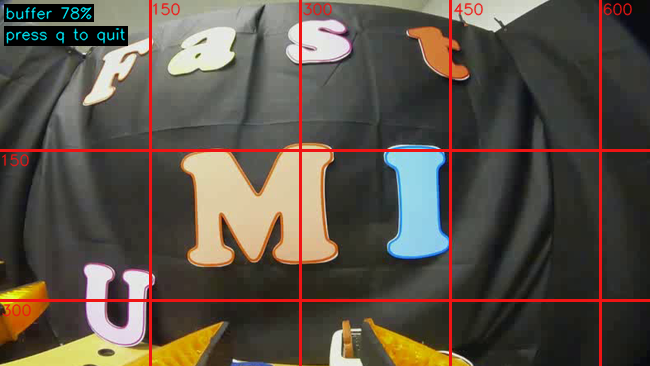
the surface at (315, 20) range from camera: 83.7 centimeters
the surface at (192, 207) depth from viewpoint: 60.7 centimeters
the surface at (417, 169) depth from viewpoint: 65.4 centimeters
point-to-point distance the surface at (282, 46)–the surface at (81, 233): 93.1 centimeters
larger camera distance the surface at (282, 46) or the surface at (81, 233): The surface at (282, 46)
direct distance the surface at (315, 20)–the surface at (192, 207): 87.2 centimeters
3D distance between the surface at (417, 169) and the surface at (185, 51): 84.7 centimeters
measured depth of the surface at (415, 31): 81.7 centimeters
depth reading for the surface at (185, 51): 70.6 centimeters
